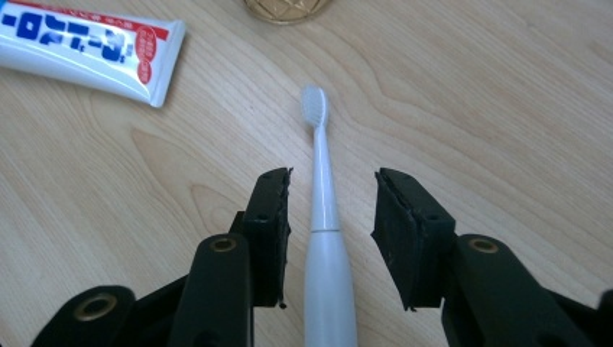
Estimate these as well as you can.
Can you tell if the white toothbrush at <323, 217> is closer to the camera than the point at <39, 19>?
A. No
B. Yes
B
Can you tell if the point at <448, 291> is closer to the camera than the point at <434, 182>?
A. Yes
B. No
A
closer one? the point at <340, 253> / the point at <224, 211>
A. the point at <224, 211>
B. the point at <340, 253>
B
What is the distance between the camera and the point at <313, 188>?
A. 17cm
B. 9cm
A
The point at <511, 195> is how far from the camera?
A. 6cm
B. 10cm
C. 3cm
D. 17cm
D
